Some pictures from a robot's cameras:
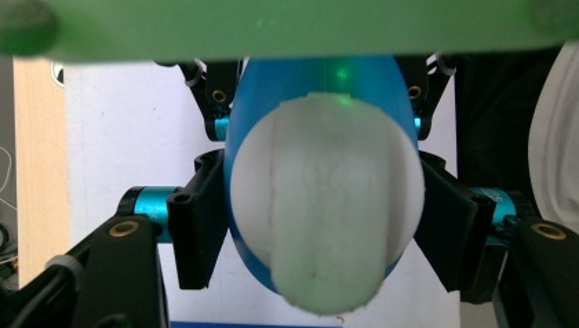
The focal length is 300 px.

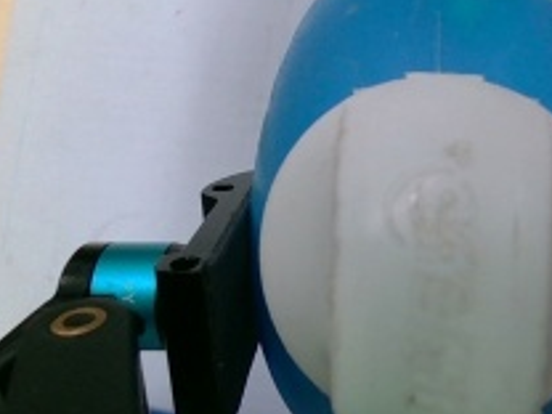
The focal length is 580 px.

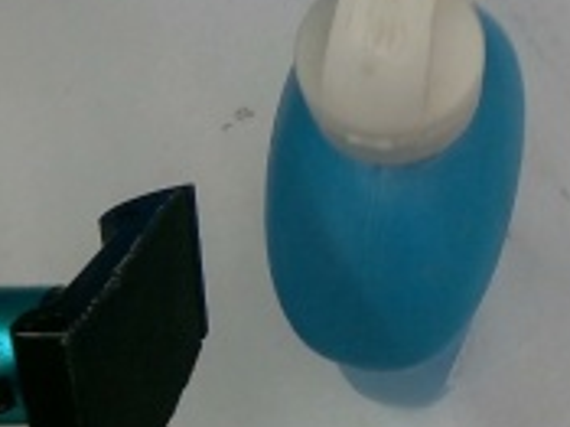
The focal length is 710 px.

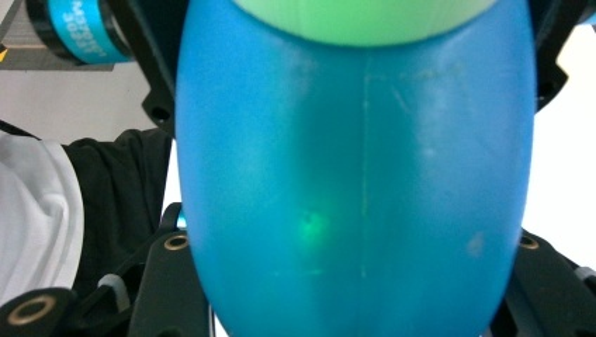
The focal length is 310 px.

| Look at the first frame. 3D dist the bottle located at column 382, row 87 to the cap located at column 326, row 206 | 37 mm |
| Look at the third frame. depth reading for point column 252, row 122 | 335 mm |
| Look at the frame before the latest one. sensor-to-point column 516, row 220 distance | 294 mm |
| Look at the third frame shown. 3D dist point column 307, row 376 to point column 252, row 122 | 119 mm |
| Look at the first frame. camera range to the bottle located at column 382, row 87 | 76 mm |
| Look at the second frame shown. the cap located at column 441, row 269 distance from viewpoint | 57 mm |
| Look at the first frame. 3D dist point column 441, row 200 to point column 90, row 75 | 457 mm |
